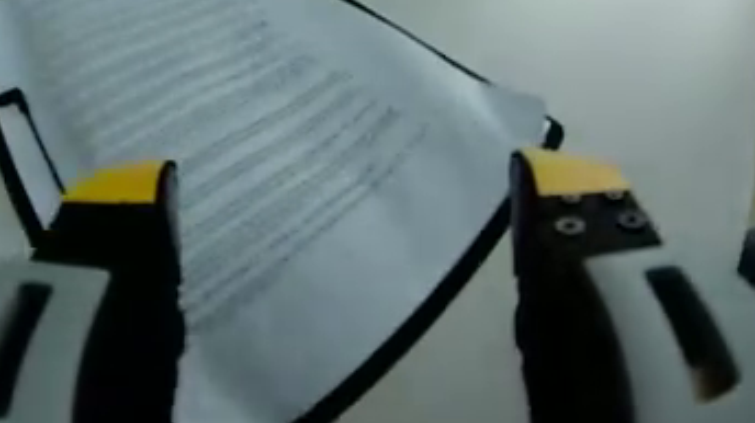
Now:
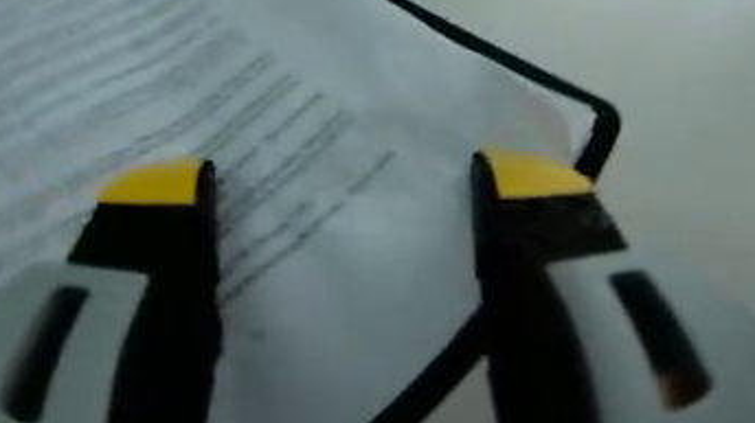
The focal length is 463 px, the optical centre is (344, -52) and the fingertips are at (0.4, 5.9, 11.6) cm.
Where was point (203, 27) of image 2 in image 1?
[271, 53]
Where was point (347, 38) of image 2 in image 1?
[384, 65]
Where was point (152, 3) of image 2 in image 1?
[230, 31]
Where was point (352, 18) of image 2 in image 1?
[386, 53]
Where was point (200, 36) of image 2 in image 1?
[272, 59]
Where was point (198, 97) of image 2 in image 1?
[282, 104]
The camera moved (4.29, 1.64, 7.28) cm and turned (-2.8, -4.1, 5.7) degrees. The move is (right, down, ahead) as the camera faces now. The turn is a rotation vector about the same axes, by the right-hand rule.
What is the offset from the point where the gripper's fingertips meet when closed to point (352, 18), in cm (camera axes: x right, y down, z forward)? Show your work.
Same point in image 1: (386, 53)
Lens distortion: small
Corrected for the turn = (386, 53) rotated by (2.8, 4.1, -5.7) degrees = (428, 24)
Parallax in x = 428 - 352 = 76 px
Pixels from centre = 428 - 344 = 84 px
Depth = (focal length * move right - pixels from centre * move ahead) / parallax = (463 * 4.29 - 84 * 7.28) / 76 = (1986.27 - 611.52) / 76 = 1374.75 / 76 = 18.1 cm
Right of the camera = (x - centre x) * depth / focal length = (352 - 344) * 18.1 / 463 = 0.3 cm
Down from the camera = (y - centre y) * depth / focal length = (18 - (-52)) * 18.1 / 463 = 2.7 cm
Offset = (right, down, depth) - fingertips = (0.3, 2.7, 18.1) - (0.4, 5.9, 11.6) = (-0.1, -3.2, 6.5) cm
Between the fingers? no
